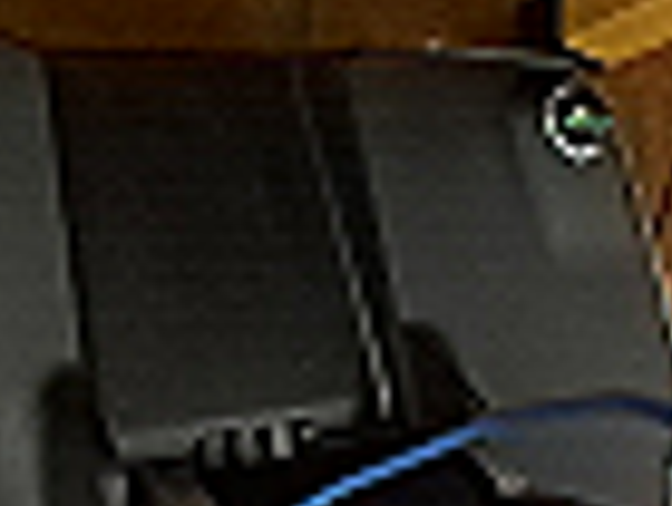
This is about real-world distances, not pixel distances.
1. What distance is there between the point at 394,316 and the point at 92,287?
6.9 inches
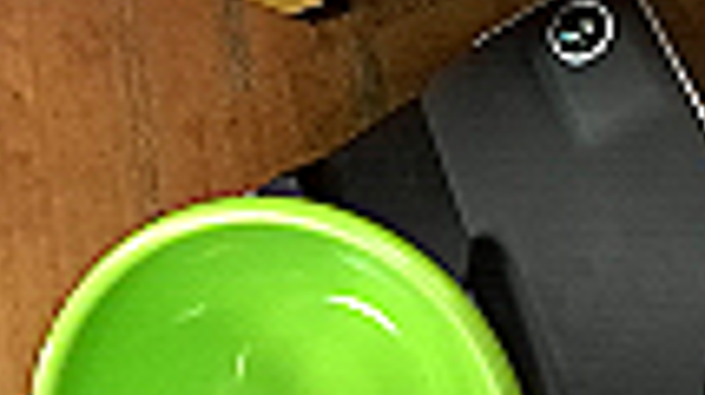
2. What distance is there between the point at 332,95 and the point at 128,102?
21.9 inches
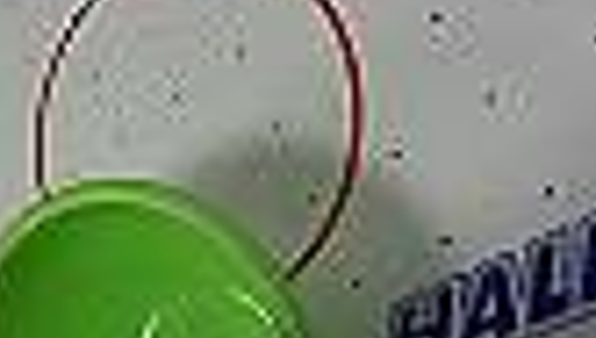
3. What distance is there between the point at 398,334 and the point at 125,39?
5.1 inches
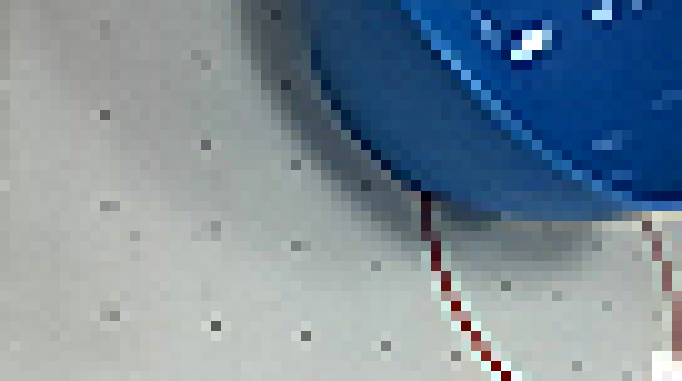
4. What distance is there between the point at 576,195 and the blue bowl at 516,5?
4.9 inches
